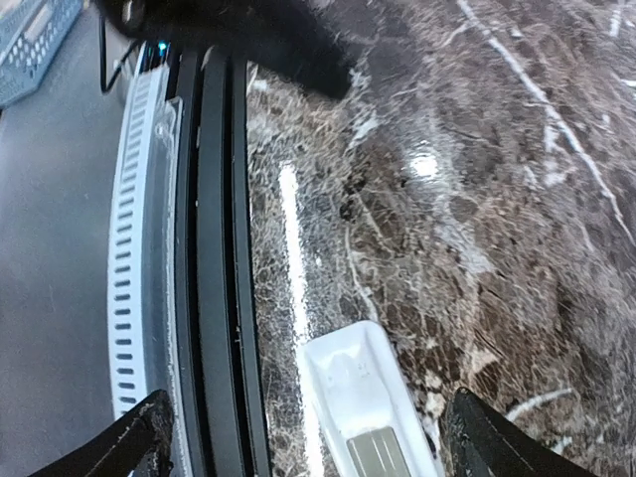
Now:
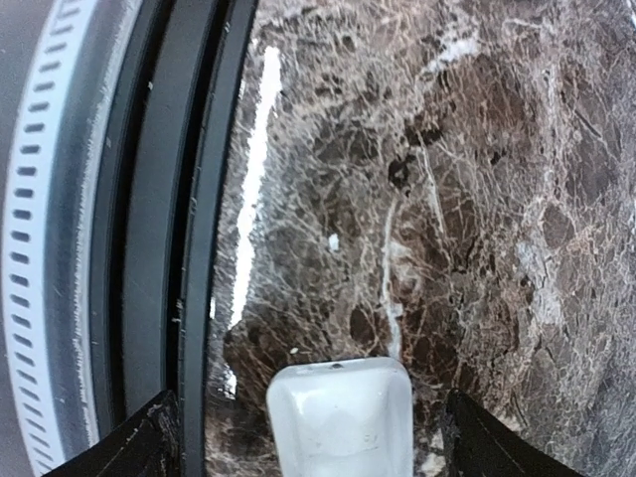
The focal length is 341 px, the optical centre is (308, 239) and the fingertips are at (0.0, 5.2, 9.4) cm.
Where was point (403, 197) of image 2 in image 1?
[352, 224]
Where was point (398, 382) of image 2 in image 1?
[372, 328]
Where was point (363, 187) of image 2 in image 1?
[327, 226]
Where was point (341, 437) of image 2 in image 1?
[344, 370]
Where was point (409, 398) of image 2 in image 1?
[386, 340]
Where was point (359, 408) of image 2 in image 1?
[350, 349]
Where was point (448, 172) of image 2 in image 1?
[375, 202]
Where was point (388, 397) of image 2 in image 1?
[367, 339]
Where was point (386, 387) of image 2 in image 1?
[364, 332]
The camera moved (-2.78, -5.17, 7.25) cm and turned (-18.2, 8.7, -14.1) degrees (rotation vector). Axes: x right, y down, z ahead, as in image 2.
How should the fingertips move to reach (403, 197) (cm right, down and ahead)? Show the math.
Match in image 1: (352, 224)
Lens distortion: small
With the camera's turn undone = (352, 224) rotated by (18.2, -8.7, 14.1) degrees = (318, 117)
Shift in x = 318 - 403 = -85 px
Pixels from centre = 318 - 308 = 10 px
Depth = (focal length · move right - pixels from centre · move ahead) / shift = (341 · (-2.78) - 10 · 7.25) / (-85) = (-947.98 - 72.5) / (-85) = -1020.48 / (-85) = 12.0 cm
Right of the camera ≈ 3.5 cm
Down from the camera ≈ -1.5 cm
From the fingertips = (right, down, depth) - fingertips = (3.5, -1.5, 12.0) - (0.0, 5.2, 9.4) = (3.5, -6.7, 2.6) cm
Would closing now pinch that exact spot? no
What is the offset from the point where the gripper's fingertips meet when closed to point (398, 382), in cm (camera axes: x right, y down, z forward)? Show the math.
Match in image 1: (372, 328)
Lens distortion: large, but it has little effect on this depth
With the camera's turn undone = (372, 328) rotated by (18.2, -8.7, 14.1) degrees = (309, 224)
Shift in y = 224 - 382 = -158 px
Pixels from centre = 224 - 239 = -15 px
Depth = (focal length · move down - pixels from centre · move ahead) / shift = (341 · (-5.17) - (-15) · 7.25) / (-158) = (-1762.97 - (-108.75)) / (-158) = -1654.22 / (-158) = 10.5 cm
Right of the camera ≈ 3.0 cm
Down from the camera ≈ 4.8 cm
From the fingertips = (right, down, depth) - fingertips = (3.0, 4.8, 10.5) - (0.0, 5.2, 9.4) = (3.0, -0.4, 1.1) cm
Would closing now pinch that exact spot? maybe
